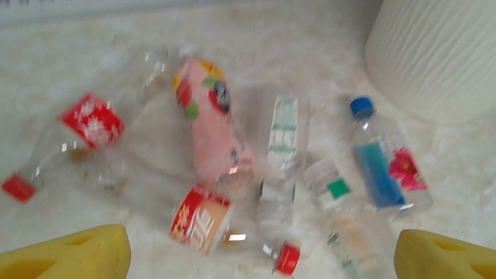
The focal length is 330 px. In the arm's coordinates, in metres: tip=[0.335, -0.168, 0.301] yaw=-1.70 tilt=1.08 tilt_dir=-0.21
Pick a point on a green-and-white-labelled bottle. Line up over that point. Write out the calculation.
Green-and-white-labelled bottle: pixel (284, 129)
Where the gripper would land: below the image
Offset right in the image ~ 0.055 m
Offset up in the image ~ 0.186 m
Image right, in the arm's axes = (cos(yaw), sin(yaw)) = (cos(-1.70), sin(-1.70)) = (-0.129, -0.992)
Image up, in the arm's axes = (-sin(yaw), cos(yaw)) = (0.992, -0.129)
Move = offset right * image right + offset up * image up = 0.055 * (-0.129, -0.992) + 0.186 * (0.992, -0.129) = (0.177, -0.079) m
Goal = tip + move = (0.335, -0.168) + (0.177, -0.079) = (0.512, -0.247) m
Length of the move = sqrt(0.177**2 + (-0.079)**2) = 0.194 m
Lined up before the move (within 0.02 m)? 0.194 >= 0.02, so no
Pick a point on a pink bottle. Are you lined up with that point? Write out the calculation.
Pink bottle: pixel (212, 129)
Where the gripper would land: below the image
Offset right in the image ~ -0.027 m
Offset up in the image ~ 0.178 m
Image right, in the arm's axes = (cos(yaw), sin(yaw)) = (cos(-1.70), sin(-1.70)) = (-0.129, -0.992)
Image up, in the arm's axes = (-sin(yaw), cos(yaw)) = (0.992, -0.129)
Move = offset right * image right + offset up * image up = -0.027 * (-0.129, -0.992) + 0.178 * (0.992, -0.129) = (0.180, 0.004) m
Goal = tip + move = (0.335, -0.168) + (0.180, 0.004) = (0.515, -0.164) m
Length of the move = sqrt(0.180**2 + 0.004**2) = 0.180 m
Lined up (within 0.02 m)? 0.180 >= 0.02, so no
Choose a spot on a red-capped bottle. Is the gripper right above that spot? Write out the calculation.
Red-capped bottle: pixel (223, 227)
Where the gripper would land: below the image
Offset right in the image ~ -0.008 m
Offset up in the image ~ 0.075 m
Image right, in the arm's axes = (cos(yaw), sin(yaw)) = (cos(-1.70), sin(-1.70)) = (-0.129, -0.992)
Image up, in the arm's axes = (-sin(yaw), cos(yaw)) = (0.992, -0.129)
Move = offset right * image right + offset up * image up = -0.008 * (-0.129, -0.992) + 0.075 * (0.992, -0.129) = (0.075, -0.002) m
Goal = tip + move = (0.335, -0.168) + (0.075, -0.002) = (0.410, -0.170) m
Length of the move = sqrt(0.075**2 + (-0.002)**2) = 0.075 m
Lined up (within 0.02 m)? 0.075 >= 0.02, so no
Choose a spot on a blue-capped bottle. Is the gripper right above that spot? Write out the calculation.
Blue-capped bottle: pixel (385, 167)
Where the gripper would land: below the image
Offset right in the image ~ 0.175 m
Offset up in the image ~ 0.152 m
Image right, in the arm's axes = (cos(yaw), sin(yaw)) = (cos(-1.70), sin(-1.70)) = (-0.129, -0.992)
Image up, in the arm's axes = (-sin(yaw), cos(yaw)) = (0.992, -0.129)
Move = offset right * image right + offset up * image up = 0.175 * (-0.129, -0.992) + 0.152 * (0.992, -0.129) = (0.128, -0.193) m
Goal = tip + move = (0.335, -0.168) + (0.128, -0.193) = (0.463, -0.361) m
Length of the move = sqrt(0.128**2 + (-0.193)**2) = 0.232 m
Lined up (within 0.02 m)? 0.232 >= 0.02, so no
